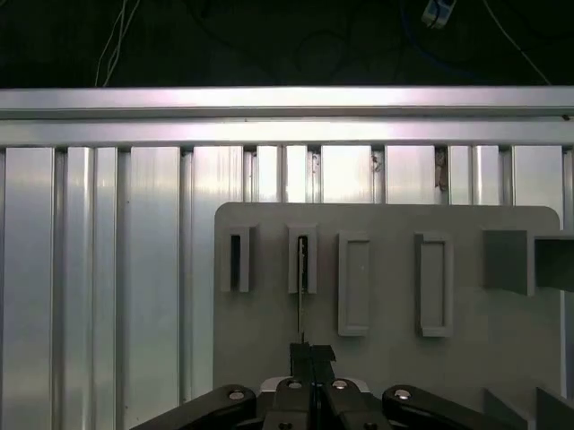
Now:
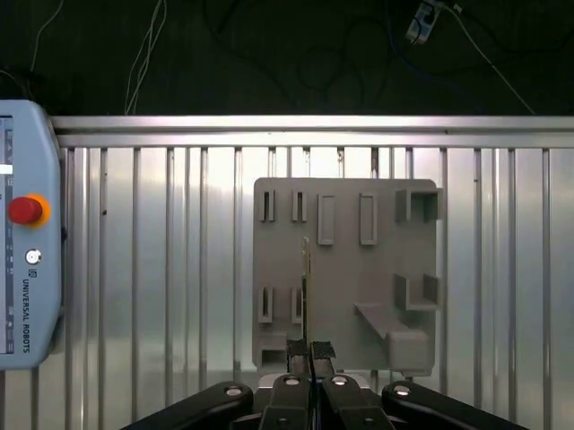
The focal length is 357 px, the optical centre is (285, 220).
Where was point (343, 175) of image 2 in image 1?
[382, 195]
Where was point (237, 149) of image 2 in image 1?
[185, 149]
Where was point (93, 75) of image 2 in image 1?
[54, 66]
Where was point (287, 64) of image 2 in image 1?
[282, 52]
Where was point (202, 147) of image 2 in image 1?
[120, 146]
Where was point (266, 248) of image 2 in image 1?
[239, 338]
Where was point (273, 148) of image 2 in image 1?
[253, 147]
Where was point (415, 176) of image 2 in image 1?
[518, 200]
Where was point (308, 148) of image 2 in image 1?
[317, 147]
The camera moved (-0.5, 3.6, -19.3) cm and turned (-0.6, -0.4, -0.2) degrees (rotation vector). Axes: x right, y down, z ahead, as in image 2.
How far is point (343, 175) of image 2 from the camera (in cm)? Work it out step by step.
Match in image 1: (382, 195)
Lens distortion: small
Without the rotation = (382, 195) rotated by (0.6, 0.4, 0.2) degrees = (385, 192)
Parallax in x = 385 - 343 = 42 px
Pixels from centre = 385 - 285 = 100 px
Depth = (focal length * move right - pixels from centre * move ahead) / parallax = (357 * (-0.5) - 100 * (-19.3)) / 42 = (-178.5 - (-1930)) / 42 = 1751.5 / 42 = 41.7 cm
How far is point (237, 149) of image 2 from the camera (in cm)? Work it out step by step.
Match in image 1: (185, 149)
Lens distortion: small
Without the rotation = (185, 149) rotated by (0.6, 0.4, 0.2) degrees = (188, 145)
Parallax in x = 188 - 237 = -49 px
Pixels from centre = 188 - 285 = -97 px
Depth = (focal length * move right - pixels from centre * move ahead) / parallax = (357 * (-0.5) - (-97) * (-19.3)) / (-49) = (-178.5 - 1872.1) / (-49) = -2050.6 / (-49) = 41.8 cm
